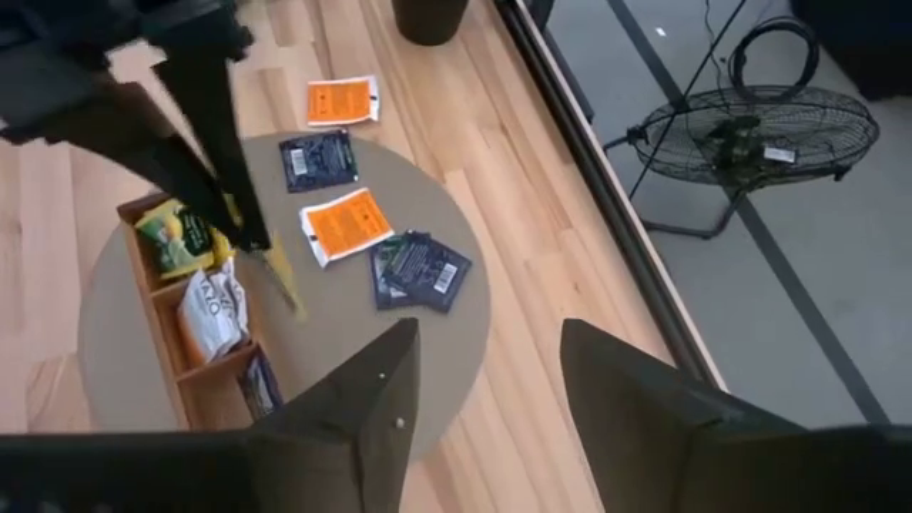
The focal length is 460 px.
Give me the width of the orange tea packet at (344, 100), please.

8.1 cm

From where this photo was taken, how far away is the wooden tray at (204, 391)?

39.0 cm

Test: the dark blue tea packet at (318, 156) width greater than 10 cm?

no

